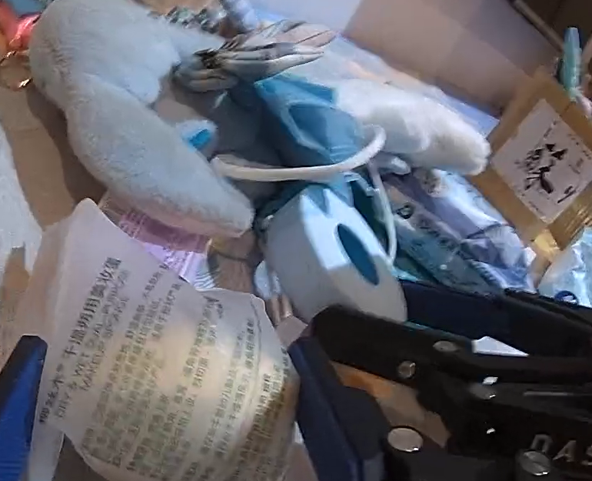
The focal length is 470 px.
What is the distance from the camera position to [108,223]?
112 mm

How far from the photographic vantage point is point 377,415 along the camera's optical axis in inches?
3.56

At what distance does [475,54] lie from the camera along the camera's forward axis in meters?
0.633

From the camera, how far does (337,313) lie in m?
0.151

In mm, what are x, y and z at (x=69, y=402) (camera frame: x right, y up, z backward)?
(-48, -37, -92)

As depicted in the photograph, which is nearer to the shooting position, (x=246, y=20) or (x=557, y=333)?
(x=557, y=333)

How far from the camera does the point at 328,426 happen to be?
0.090 meters

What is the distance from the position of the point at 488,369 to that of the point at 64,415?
0.359 ft

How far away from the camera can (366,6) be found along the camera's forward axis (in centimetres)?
49.7

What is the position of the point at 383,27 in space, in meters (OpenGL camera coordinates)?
(0.119, 0.253, -0.532)

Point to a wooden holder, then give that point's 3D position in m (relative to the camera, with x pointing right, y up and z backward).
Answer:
(547, 162), at (0.195, 0.054, -0.320)

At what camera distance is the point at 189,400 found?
0.321ft

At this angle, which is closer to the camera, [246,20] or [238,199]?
[238,199]

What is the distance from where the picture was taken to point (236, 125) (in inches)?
7.11

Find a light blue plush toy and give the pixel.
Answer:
[114, 93]

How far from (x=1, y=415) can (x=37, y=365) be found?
0.070ft

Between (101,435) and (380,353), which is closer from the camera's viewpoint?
(101,435)

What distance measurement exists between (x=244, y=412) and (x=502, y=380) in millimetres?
73

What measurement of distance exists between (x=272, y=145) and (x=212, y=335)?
9.0 cm

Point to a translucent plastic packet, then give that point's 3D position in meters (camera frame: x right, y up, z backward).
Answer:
[170,387], at (-0.026, -0.032, -0.097)
